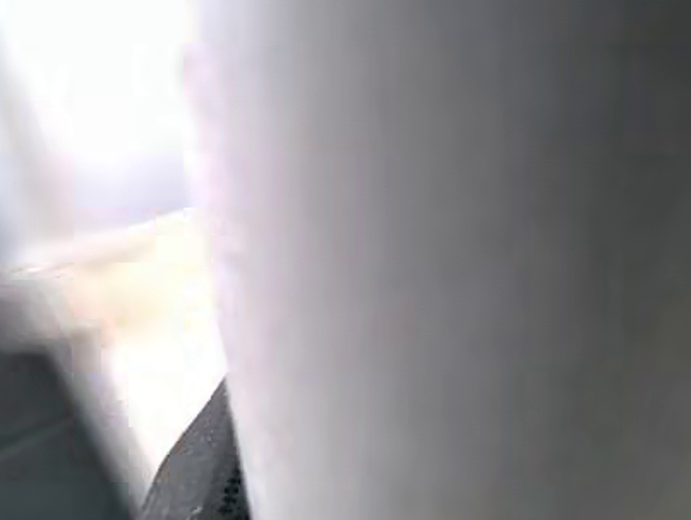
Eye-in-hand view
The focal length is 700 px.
What's the depth to the spot at pixel <439, 174>? Tell me briefly.
4.4 centimeters, roughly.
Which is the more distant of the spot at pixel <186, 464> and the spot at pixel <467, 148>? Answer in a sentence.
The spot at pixel <186, 464> is more distant.
Checking: how far is the spot at pixel <504, 194> from my camera right now? Tell me briefly.
Estimated at 4.4 centimeters.
